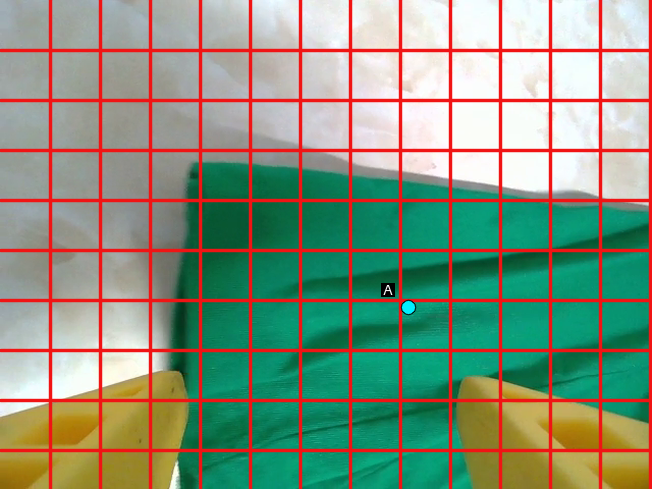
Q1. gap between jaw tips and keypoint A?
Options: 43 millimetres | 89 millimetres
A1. 89 millimetres

